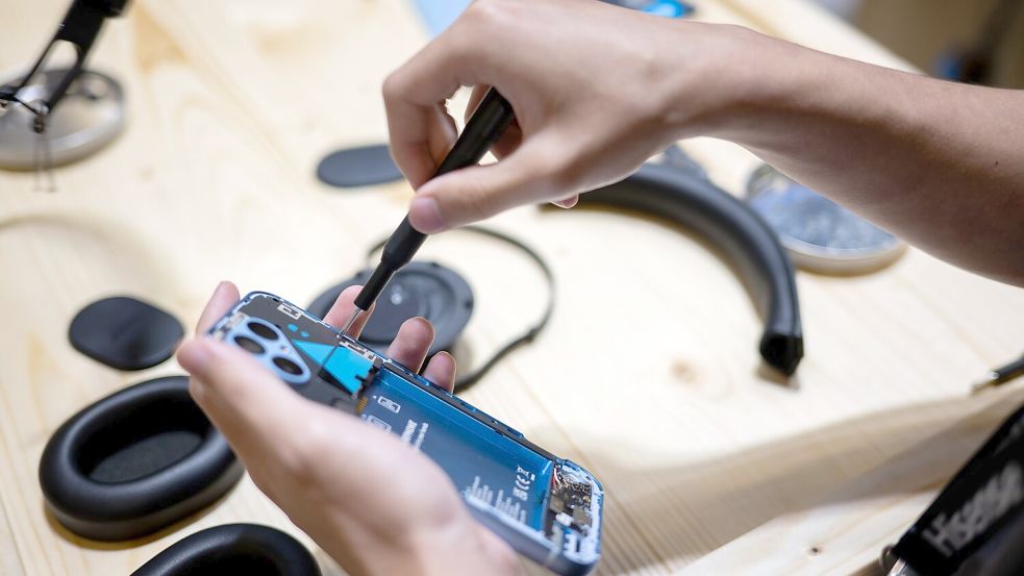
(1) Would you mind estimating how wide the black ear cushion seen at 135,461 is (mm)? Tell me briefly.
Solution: Approximately 76 mm.
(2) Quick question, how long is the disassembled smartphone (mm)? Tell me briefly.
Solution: Best guess, 160 mm.
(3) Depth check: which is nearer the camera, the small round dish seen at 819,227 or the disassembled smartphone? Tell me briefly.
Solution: The disassembled smartphone, it seems.
